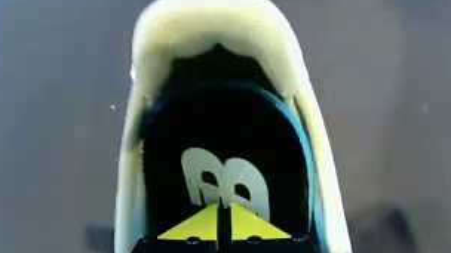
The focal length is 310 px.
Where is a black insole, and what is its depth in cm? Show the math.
Position in the image: (220, 141)
Opposite edges: (143, 159), (304, 159)
Size in pixels = 304 - 143 = 161 px
Physical size ~ 5.4 cm
Distance = focal length * physical size / size in pixels = 310 * 5.4 / 161 = 10.4 cm
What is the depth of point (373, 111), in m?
0.187
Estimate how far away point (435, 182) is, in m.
0.172
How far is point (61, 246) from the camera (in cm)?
16.3
